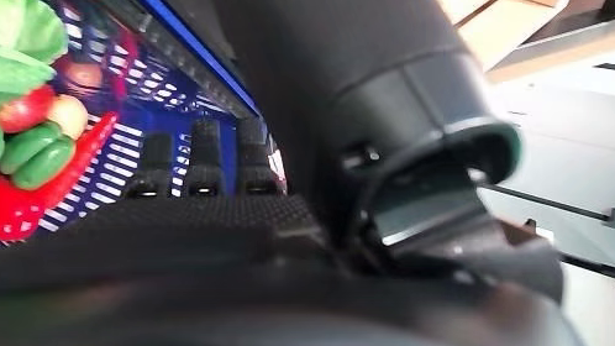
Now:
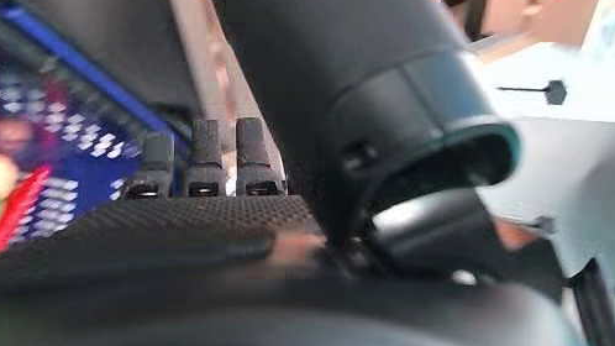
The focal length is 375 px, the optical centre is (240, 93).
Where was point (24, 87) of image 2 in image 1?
[111, 43]
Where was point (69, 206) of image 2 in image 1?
[136, 153]
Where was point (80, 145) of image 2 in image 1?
[154, 99]
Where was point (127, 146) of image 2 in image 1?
[202, 107]
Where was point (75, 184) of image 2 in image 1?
[143, 133]
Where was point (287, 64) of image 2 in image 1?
on the gripper
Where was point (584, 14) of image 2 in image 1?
out of view
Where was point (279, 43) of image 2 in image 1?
on the gripper
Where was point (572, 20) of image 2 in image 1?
out of view
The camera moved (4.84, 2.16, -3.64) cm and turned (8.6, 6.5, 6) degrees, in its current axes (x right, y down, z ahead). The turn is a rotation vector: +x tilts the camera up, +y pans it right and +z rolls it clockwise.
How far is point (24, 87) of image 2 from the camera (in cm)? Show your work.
Same point in image 1: (111, 43)
Lens distortion: small
Without the rotation = (111, 43) rotated by (-8.6, -6.5, -6) degrees = (60, 115)
Disparity in x = 60 - 24 = 36 px
Pixels from centre = 60 - 240 = -180 px
Depth = (focal length · move right - pixels from centre · move ahead) / disparity = (375 · 4.84 - (-180) · (-3.64)) / 36 = (1815 - 655.2) / 36 = 1159.8 / 36 = 32.2 cm
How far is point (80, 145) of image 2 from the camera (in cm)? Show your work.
Same point in image 1: (154, 99)
Lens distortion: small
Without the rotation = (154, 99) rotated by (-8.6, -6.5, -6) degrees = (110, 169)
Disparity in x = 110 - 80 = 30 px
Pixels from centre = 110 - 240 = -130 px
Depth = (focal length · move right - pixels from centre · move ahead) / disparity = (375 · 4.84 - (-130) · (-3.64)) / 30 = (1815 - 473.2) / 30 = 1341.8 / 30 = 44.7 cm
